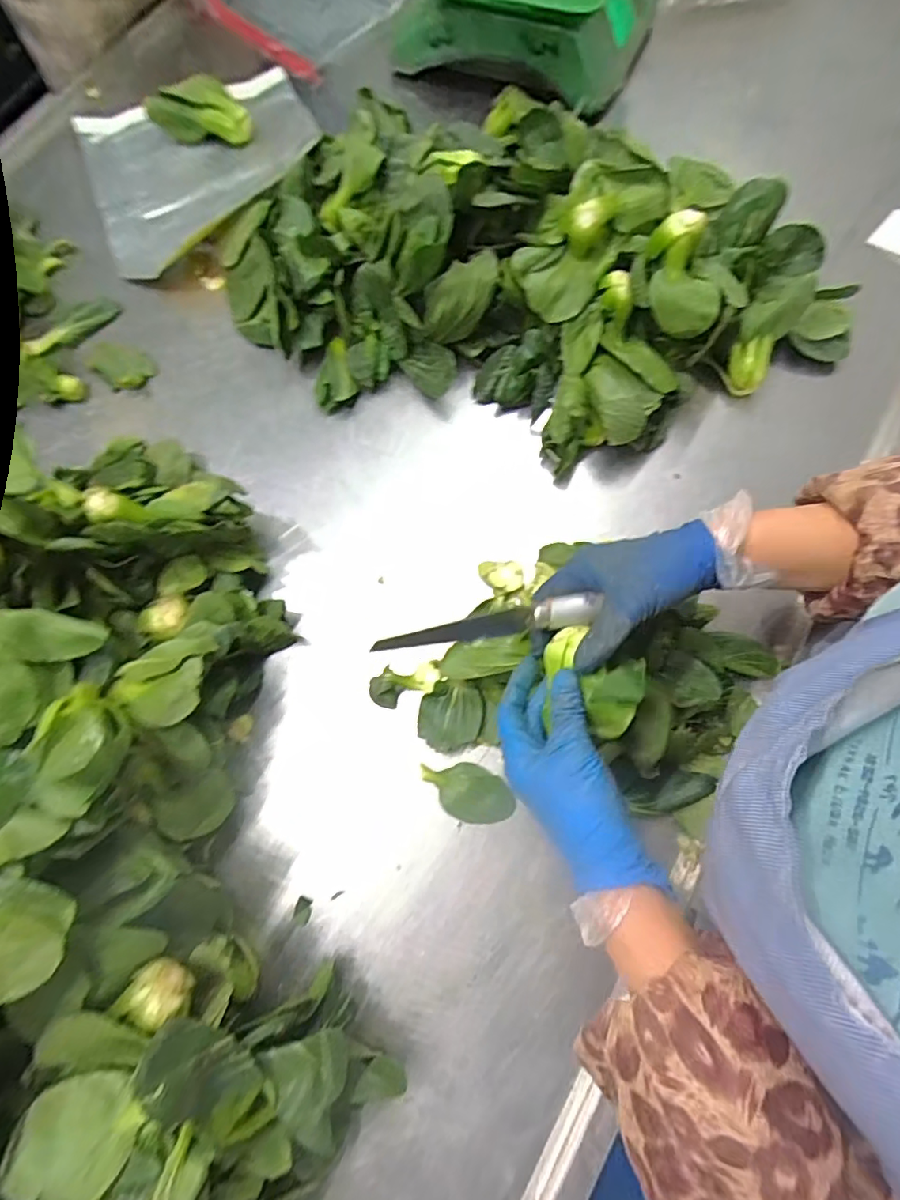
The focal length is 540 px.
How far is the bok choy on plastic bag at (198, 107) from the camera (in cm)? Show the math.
Edge pixels: (144, 109), (251, 115)
Physical size: about 12.6 cm
Size in the image = sqrt((251 - 144)^2 + (115 - 109)^2) = 107 px
Depth = focal length * physical size / size in the image = 540 * 12.6 / 107 = 63.6 cm
